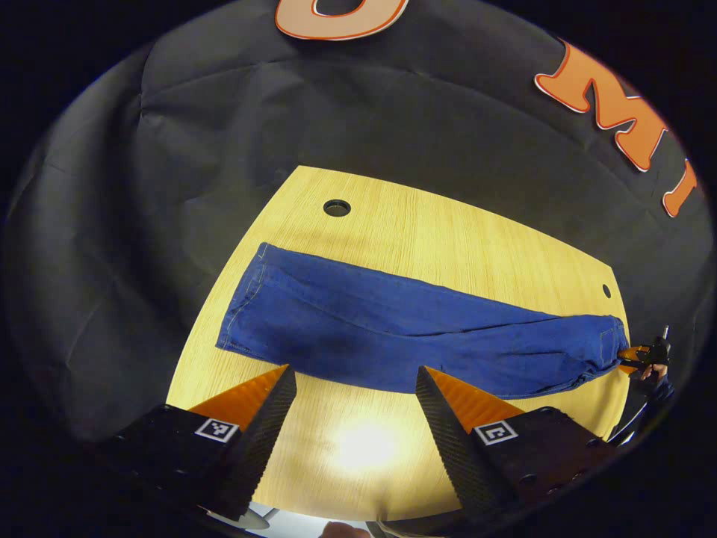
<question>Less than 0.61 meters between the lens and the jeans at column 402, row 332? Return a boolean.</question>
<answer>true</answer>
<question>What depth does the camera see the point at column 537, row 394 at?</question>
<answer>0.212 meters</answer>
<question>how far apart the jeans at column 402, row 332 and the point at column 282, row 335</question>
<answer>0.132 meters</answer>
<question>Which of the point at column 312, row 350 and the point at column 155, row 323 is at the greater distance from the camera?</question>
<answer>the point at column 155, row 323</answer>
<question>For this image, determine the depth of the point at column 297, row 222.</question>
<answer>0.332 meters</answer>
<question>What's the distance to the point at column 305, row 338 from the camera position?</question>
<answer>0.239 meters</answer>
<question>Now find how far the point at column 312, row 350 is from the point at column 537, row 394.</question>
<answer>0.308 meters</answer>
